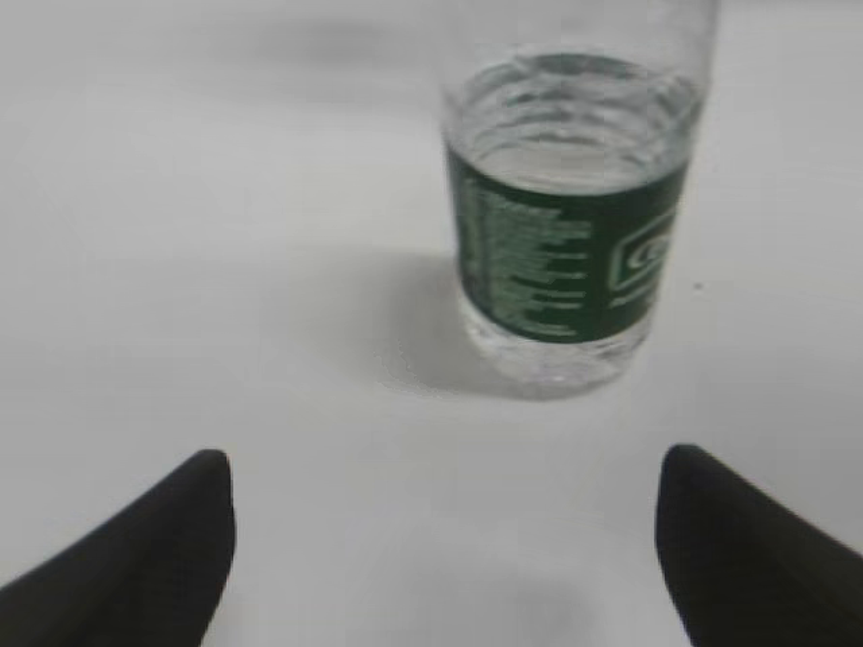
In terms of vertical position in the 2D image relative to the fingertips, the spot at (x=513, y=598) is further down.
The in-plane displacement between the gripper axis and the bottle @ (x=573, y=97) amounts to 2.6 centimeters to the right and 6.6 centimeters up.
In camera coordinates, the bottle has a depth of 13.5 centimeters.
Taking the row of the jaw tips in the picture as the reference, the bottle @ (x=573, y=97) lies above it.
